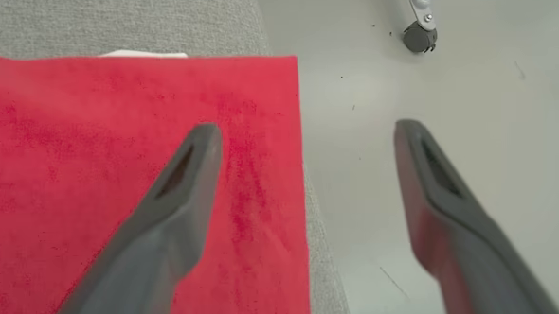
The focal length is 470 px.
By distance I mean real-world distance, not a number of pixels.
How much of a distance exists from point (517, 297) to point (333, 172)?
63.4 cm

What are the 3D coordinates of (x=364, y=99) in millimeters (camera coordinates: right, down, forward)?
(146, -97, 785)

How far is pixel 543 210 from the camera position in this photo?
0.887m

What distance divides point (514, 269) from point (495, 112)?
3.116 feet

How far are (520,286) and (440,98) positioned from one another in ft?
2.788

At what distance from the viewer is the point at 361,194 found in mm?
712

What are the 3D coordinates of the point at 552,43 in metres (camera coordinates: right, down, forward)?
(0.685, -0.283, 1.114)

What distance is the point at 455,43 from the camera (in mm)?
950

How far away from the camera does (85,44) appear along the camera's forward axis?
20.5cm

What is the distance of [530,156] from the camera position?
92.6 centimetres

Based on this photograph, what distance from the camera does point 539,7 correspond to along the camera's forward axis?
3.767 ft

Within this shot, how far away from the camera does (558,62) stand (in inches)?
43.07

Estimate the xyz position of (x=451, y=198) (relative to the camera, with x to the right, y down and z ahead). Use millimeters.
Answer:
(33, 8, 89)

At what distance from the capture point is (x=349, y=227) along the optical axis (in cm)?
68.2

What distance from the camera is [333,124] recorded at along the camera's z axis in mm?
736
